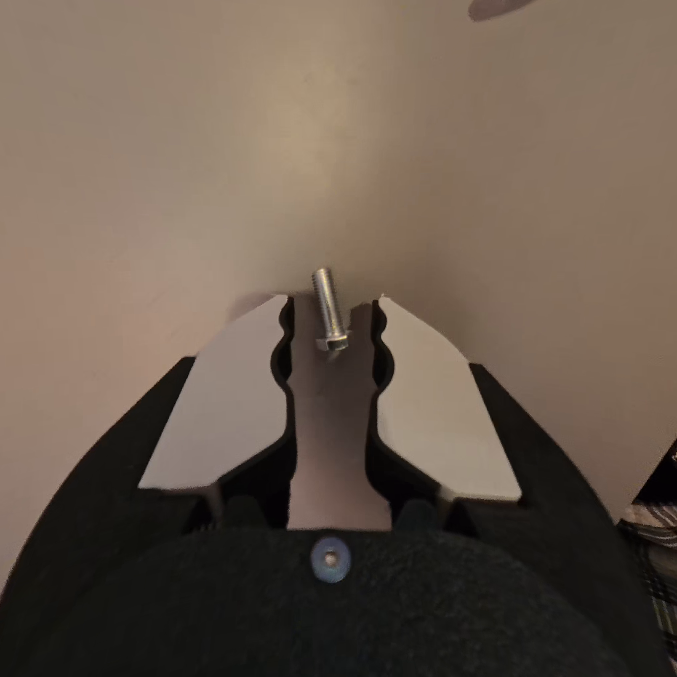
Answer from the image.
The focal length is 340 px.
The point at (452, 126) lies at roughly 14.8 cm from the camera.
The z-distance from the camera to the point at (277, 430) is 7.4 cm.
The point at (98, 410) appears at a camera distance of 16.9 cm.
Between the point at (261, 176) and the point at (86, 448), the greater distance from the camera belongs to the point at (86, 448).
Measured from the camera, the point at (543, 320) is 18.1 cm away.
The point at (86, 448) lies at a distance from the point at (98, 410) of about 2.3 cm.
